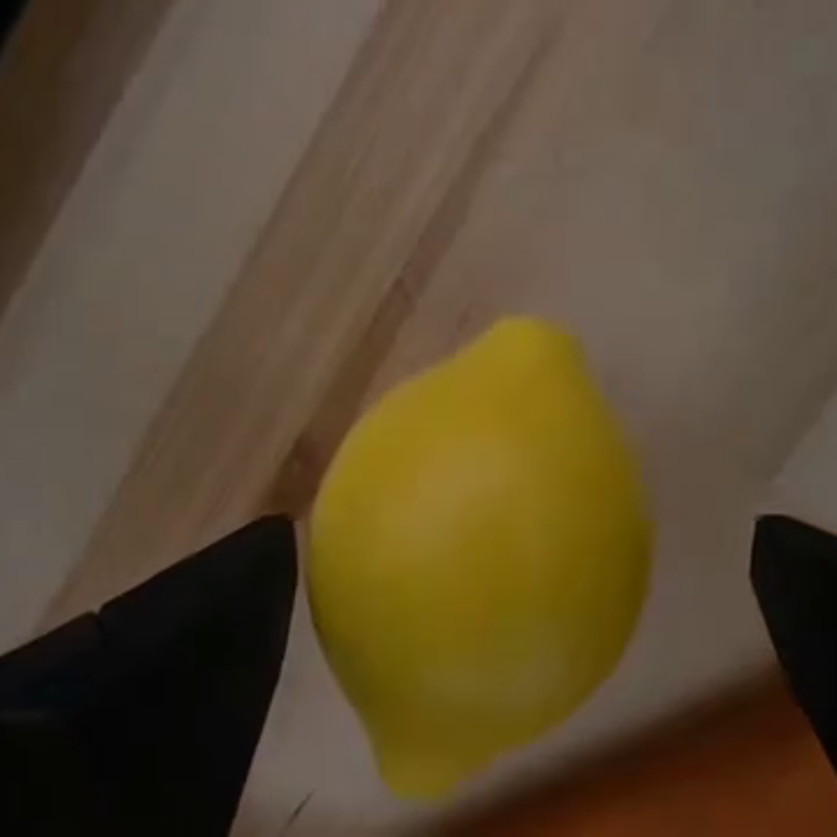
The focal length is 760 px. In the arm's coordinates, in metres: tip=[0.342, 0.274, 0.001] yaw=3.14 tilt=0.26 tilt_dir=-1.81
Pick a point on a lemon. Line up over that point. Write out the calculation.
Lemon: at (480, 547)
Going straight down, the gripper lands at: (530, 555)
Offset right in the image ~ -0.009 m
Offset up in the image ~ 0.005 m
Image right, in the arm's axes = (cos(yaw), sin(yaw)) = (cos(3.14), sin(3.14)) = (-1.000, 0.002)
Image up, in the arm's axes = (-sin(yaw), cos(yaw)) = (-0.002, -1.000)
Move = offset right * image right + offset up * image up = -0.009 * (-1.000, 0.002) + 0.005 * (-0.002, -1.000) = (0.009, -0.005) m
Goal = tip + move = (0.342, 0.274) + (0.009, -0.005) = (0.351, 0.269) m
Distance to move = sqrt(0.009**2 + (-0.005)**2) = 0.010 m
Already lined up (within 0.02 m)? 0.010 < 0.02, so yes
